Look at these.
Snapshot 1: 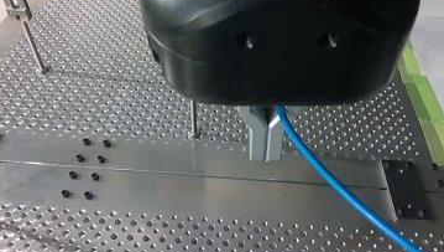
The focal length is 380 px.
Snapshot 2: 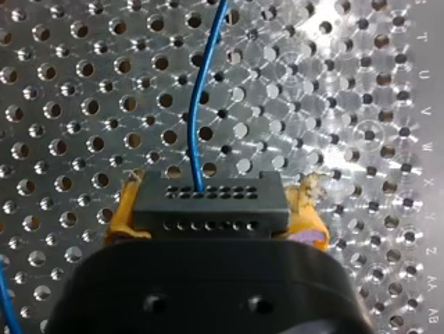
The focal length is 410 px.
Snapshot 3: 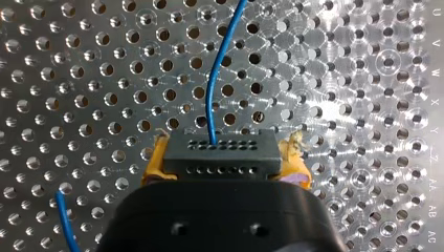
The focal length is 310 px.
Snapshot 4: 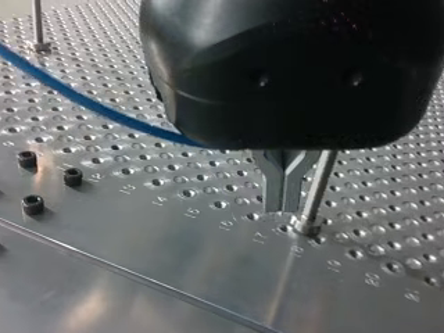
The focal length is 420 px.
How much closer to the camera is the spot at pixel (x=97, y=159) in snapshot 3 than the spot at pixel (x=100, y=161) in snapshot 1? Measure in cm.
33.0

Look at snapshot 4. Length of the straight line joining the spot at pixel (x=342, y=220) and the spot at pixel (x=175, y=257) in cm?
10.9

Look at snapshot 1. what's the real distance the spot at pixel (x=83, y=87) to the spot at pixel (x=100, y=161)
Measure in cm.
16.9

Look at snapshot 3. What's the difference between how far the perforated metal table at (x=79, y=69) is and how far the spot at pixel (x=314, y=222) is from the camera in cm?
13.9

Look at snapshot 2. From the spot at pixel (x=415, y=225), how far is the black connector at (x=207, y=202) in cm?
17.6

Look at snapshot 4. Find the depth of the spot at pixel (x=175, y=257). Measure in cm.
20.2

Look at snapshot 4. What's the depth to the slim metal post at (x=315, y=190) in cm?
22.4

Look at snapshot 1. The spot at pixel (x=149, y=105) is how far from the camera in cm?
63.2

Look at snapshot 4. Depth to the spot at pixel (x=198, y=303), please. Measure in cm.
18.2

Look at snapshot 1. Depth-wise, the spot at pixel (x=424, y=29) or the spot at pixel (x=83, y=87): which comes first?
spot at pixel (x=83, y=87)

